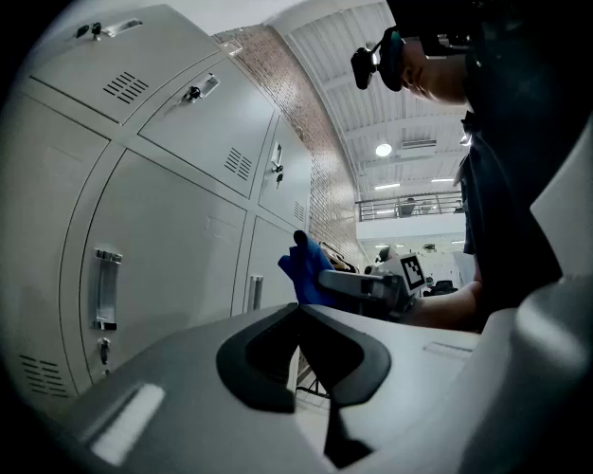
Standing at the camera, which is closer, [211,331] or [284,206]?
[211,331]

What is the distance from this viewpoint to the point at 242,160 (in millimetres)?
313

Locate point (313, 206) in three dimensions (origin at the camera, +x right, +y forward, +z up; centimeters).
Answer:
(21.5, 181.8, 40.0)

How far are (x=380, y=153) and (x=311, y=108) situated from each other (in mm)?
3052

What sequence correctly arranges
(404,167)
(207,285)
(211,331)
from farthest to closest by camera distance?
(404,167) → (207,285) → (211,331)

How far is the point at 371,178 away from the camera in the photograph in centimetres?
479.8

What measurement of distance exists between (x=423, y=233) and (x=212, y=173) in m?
5.669

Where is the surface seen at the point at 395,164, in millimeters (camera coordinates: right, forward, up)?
(3428, 4055, 2519)

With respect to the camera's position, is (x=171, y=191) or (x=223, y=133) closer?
(x=171, y=191)

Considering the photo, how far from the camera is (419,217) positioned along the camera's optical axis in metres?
4.039

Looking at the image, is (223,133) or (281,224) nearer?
(223,133)

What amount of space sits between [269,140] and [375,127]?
482.3cm

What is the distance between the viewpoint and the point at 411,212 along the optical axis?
14.577 feet

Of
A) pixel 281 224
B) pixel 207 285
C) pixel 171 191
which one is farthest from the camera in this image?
pixel 281 224

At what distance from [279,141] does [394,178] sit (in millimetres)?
5872

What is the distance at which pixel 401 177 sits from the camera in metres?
4.435

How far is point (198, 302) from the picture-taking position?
207 mm

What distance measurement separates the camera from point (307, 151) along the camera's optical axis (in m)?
0.689

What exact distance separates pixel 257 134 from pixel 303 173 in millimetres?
318

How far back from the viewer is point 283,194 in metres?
0.461

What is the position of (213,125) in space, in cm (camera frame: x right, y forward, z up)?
(-18.2, 24.1, 24.4)

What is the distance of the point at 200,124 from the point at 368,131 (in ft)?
16.359

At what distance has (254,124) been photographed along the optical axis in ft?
1.147
